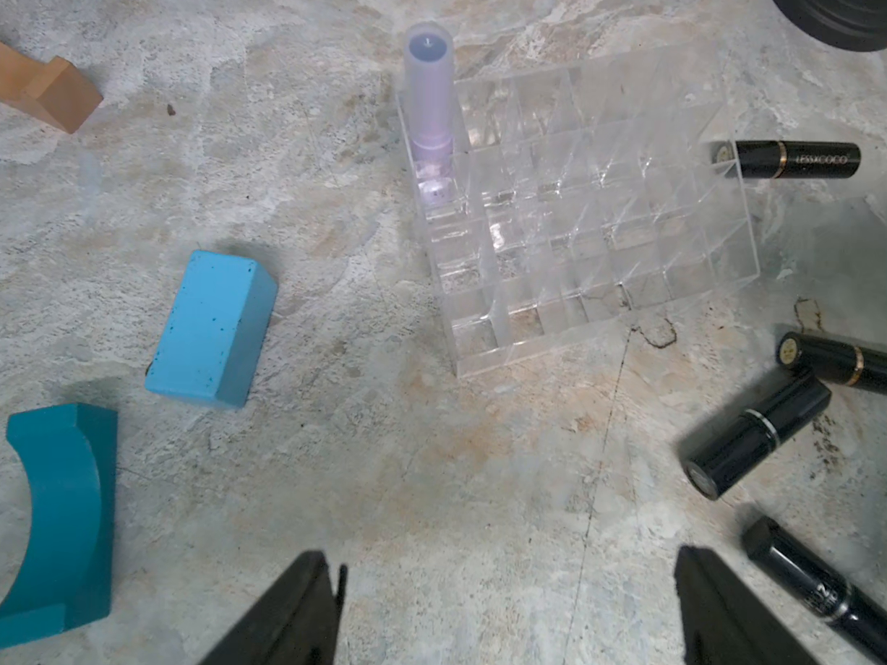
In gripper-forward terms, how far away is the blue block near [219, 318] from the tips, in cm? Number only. 11.1
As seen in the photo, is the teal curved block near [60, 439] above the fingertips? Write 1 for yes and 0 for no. 1
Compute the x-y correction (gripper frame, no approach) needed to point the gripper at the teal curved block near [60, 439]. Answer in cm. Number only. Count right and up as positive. (-16.9, -4.0)
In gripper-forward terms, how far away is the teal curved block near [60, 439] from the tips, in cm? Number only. 8.0
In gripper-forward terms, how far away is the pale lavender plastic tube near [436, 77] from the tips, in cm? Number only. 11.2
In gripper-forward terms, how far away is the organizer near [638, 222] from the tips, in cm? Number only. 19.5
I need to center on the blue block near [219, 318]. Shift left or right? left
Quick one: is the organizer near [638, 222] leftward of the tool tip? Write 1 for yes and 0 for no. 0
